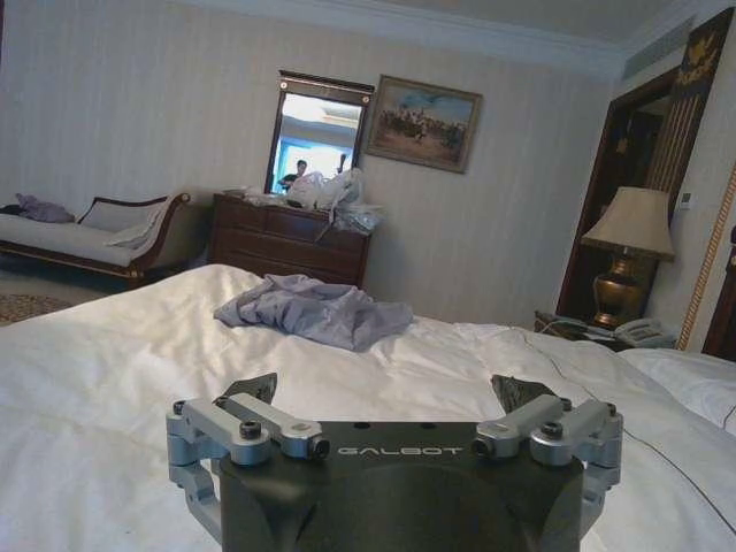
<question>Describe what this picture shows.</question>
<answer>A robot gripper is held over a white-covered bed with a crumpled garment on it, in a room with a wooden dresser, a mirror, a framed painting, a chaise longue and a bedside lamp.</answer>
<question>What distance is there between the point located at <105, 381> and the small grey garment located at <312, 314>?</question>
<answer>about 0.56m</answer>
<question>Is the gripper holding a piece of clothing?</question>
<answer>No, the gripper isn't holding anything.</answer>
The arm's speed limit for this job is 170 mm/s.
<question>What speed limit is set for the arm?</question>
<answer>The arm's speed limit is 170 mm/s.</answer>
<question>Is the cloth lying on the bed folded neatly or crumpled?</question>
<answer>The cloth on the bed is crumpled.</answer>
